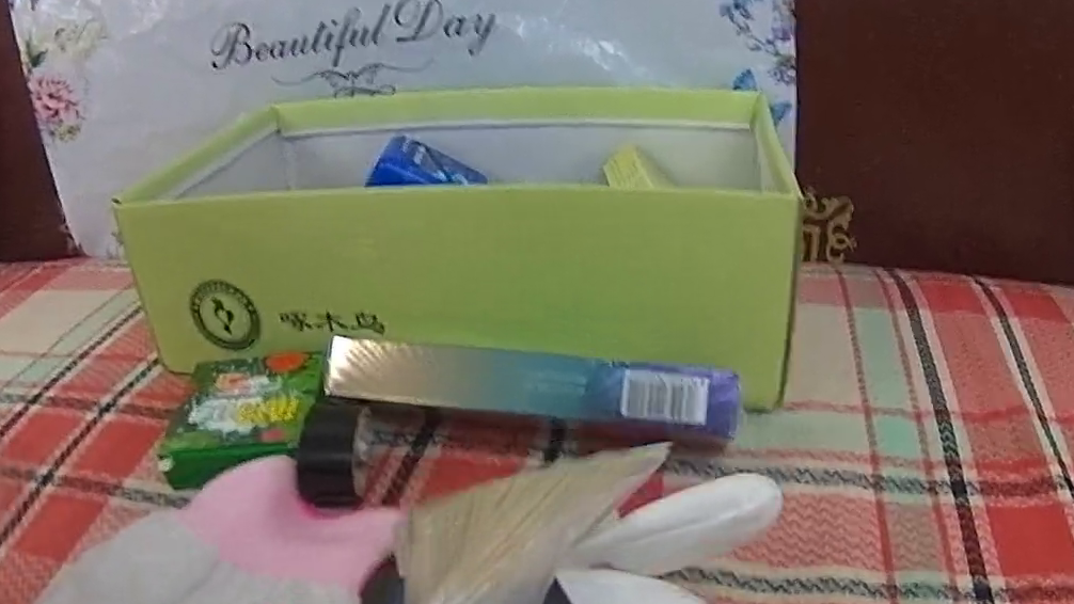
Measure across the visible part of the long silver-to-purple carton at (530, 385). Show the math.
Actual size ~ 14.5 cm
Edges: (329, 366), (740, 406)
Apparent size = sqrt((740 - 329)**2 + (406 - 366)**2) = 413 px
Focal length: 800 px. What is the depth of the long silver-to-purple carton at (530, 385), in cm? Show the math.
Distance from the camera = focal length * actual size / apparent size = 800 * 14.5 / 413 = 28.1 cm
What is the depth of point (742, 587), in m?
0.228
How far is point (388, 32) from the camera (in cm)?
39.6
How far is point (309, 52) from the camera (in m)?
0.412
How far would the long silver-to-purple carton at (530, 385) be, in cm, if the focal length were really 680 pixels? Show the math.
Distance from the camera = focal length * actual size / apparent size = 680 * 14.5 / 413 = 23.9 cm
